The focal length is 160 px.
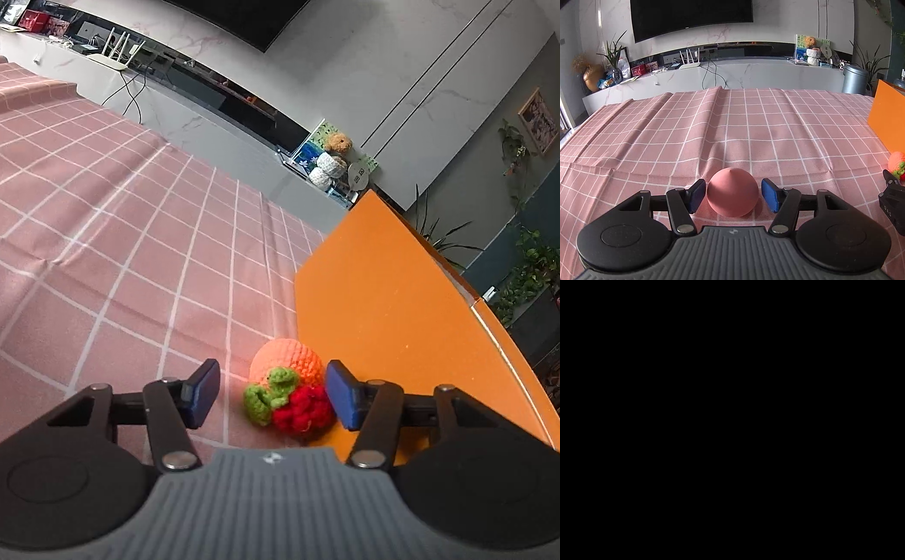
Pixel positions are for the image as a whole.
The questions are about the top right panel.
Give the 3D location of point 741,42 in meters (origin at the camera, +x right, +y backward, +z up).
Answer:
(0.068, -1.356, 0.995)

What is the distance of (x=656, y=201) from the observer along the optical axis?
86 mm

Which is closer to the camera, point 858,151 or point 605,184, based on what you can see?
point 605,184

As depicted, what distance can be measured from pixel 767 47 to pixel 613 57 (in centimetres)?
167.6

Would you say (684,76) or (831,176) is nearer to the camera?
(831,176)

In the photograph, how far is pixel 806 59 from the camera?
1.365m

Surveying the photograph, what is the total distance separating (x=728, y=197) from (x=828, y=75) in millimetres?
1617

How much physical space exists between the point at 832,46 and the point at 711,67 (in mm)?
1326

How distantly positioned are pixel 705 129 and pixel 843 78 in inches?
64.32

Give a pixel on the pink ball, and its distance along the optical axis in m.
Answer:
(732,191), 0.127 m

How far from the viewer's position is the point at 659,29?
1141mm

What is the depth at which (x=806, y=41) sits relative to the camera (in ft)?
4.002

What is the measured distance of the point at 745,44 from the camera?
1367 mm

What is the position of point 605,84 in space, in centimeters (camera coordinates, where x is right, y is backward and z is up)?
(-153.2, -134.9, 70.3)

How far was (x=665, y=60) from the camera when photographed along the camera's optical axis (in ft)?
4.733

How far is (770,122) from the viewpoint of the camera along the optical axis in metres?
0.308

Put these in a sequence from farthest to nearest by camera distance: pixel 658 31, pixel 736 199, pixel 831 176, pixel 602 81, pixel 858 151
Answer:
pixel 602 81 → pixel 658 31 → pixel 858 151 → pixel 831 176 → pixel 736 199

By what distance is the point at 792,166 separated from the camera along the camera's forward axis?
0.217 metres
